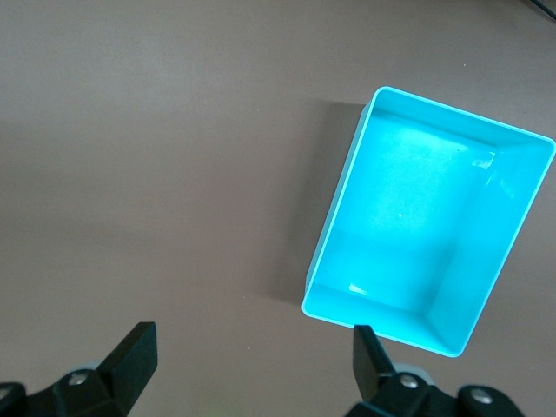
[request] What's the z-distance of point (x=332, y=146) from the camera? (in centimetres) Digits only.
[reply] 52.3
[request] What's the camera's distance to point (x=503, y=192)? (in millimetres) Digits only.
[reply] 475
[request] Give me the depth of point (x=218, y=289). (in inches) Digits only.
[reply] 22.6
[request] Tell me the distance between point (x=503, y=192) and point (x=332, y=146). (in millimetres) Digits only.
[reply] 253
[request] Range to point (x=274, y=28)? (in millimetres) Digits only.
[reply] 493
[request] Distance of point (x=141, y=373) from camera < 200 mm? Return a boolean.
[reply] true
